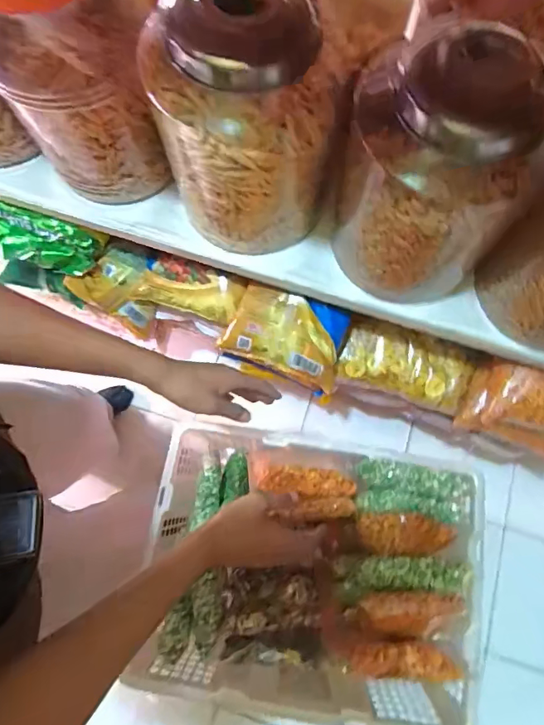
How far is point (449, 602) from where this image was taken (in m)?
0.587

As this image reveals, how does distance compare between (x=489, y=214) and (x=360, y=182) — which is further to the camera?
(x=360, y=182)

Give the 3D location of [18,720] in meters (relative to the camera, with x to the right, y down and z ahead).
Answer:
(-0.177, 0.250, 0.359)

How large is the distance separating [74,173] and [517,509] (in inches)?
52.45

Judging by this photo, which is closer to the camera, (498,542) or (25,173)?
(25,173)

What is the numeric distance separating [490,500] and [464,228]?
100.6 centimetres

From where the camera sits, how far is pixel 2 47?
0.584 metres

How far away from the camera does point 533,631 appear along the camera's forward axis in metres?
1.155

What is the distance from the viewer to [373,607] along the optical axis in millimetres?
588

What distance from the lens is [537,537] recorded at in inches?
48.75

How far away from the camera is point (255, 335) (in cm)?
84.4

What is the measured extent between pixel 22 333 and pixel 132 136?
41.5 cm

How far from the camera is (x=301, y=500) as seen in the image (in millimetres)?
626

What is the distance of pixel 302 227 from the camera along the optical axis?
31.03 inches

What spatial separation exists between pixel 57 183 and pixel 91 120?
232 millimetres

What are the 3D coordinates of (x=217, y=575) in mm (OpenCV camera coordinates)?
(-72, 291, 671)

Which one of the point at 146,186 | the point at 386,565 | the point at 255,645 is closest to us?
the point at 386,565

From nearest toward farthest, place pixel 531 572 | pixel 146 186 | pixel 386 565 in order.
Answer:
pixel 386 565 < pixel 146 186 < pixel 531 572

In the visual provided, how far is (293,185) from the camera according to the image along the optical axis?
0.641 m

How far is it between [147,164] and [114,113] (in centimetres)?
10.3

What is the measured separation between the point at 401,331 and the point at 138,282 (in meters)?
0.539

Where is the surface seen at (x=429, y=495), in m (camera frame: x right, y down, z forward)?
(0.226, 0.186, 0.666)

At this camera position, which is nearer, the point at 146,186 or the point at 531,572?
the point at 146,186
